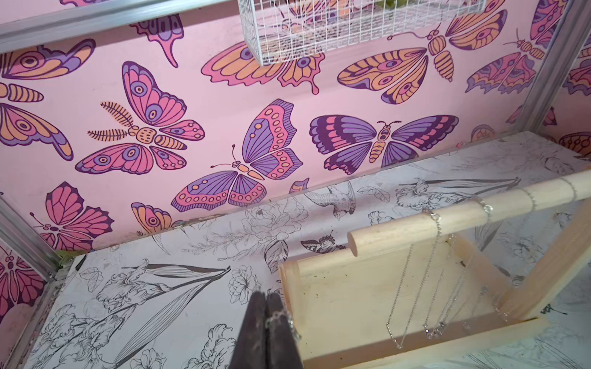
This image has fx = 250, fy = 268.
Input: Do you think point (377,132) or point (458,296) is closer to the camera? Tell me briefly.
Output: point (458,296)
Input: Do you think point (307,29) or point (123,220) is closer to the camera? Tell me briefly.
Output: point (307,29)
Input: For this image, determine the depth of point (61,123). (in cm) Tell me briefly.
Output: Roughly 37.7 cm.
